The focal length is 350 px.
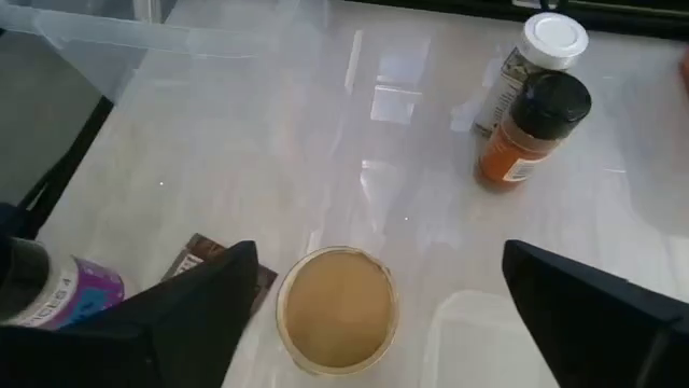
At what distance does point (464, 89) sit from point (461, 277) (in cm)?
20.0

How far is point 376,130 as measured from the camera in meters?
0.34

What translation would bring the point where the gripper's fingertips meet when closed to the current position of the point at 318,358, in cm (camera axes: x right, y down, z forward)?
(-2.5, 5.6, 4.9)

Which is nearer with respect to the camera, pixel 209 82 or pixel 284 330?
pixel 284 330

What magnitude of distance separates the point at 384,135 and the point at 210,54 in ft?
0.62

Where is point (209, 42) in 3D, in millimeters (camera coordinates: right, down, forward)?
(-77, -82, 187)

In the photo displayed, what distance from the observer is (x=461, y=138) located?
0.34 meters

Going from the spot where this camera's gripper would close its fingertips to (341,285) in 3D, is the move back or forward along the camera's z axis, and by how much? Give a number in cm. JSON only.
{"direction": "forward", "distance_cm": 6.2}

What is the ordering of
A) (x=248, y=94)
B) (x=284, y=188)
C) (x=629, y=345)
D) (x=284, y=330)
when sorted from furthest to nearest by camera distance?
(x=248, y=94) > (x=284, y=188) > (x=284, y=330) > (x=629, y=345)

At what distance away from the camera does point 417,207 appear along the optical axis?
30.8cm

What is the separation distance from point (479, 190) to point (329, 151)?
0.467ft

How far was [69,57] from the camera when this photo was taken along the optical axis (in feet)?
0.73

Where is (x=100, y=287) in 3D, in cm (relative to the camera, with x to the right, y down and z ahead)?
(-16.7, 6.2, 23.1)

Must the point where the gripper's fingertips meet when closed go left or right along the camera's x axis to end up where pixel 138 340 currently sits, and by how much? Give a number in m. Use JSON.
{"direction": "left", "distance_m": 0.045}

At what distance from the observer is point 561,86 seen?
0.23 m

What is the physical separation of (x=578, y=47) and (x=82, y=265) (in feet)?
1.19

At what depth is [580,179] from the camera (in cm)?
32.2

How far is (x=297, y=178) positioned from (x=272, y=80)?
0.408 ft

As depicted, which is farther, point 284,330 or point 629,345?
point 284,330

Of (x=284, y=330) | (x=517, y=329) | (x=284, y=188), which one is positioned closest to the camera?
(x=284, y=330)

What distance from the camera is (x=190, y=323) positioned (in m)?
0.07

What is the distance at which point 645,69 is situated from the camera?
0.39m

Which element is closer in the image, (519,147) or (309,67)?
(519,147)

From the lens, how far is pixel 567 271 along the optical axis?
8.1 centimetres

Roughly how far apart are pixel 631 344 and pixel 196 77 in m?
0.41

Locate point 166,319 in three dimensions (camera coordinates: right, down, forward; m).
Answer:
(-0.034, 0.023, 0.063)

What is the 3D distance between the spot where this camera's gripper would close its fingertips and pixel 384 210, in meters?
0.20
